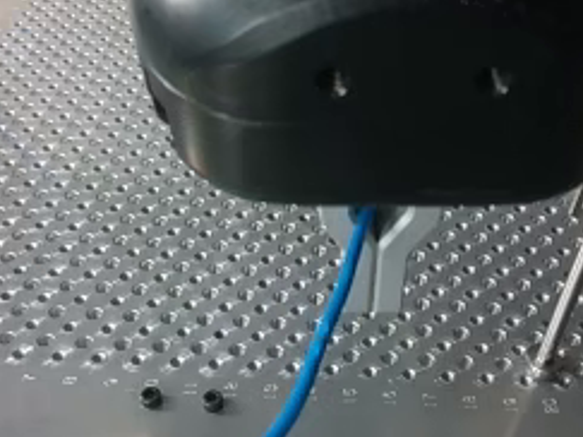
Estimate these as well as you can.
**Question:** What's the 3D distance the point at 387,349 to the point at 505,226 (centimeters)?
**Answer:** Close to 13.1 cm.

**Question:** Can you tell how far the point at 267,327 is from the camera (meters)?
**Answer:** About 0.392 m from the camera.

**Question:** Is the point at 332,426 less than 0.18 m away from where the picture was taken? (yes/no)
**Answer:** no

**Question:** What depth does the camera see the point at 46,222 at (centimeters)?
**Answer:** Somewhere near 45.8 cm.

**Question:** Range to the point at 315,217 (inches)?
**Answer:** Depth: 18.2 in.

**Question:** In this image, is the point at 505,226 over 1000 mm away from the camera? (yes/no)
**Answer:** no

